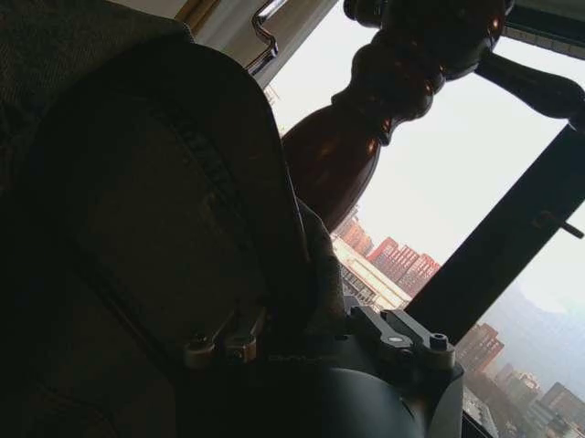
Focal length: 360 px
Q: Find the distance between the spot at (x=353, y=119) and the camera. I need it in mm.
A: About 266 mm
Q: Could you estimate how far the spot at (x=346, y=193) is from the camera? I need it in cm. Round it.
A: About 27 cm
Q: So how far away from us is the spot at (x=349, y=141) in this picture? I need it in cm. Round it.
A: About 26 cm
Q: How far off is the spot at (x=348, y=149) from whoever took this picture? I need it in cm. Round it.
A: About 26 cm
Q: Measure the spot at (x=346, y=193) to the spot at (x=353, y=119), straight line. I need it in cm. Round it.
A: About 6 cm
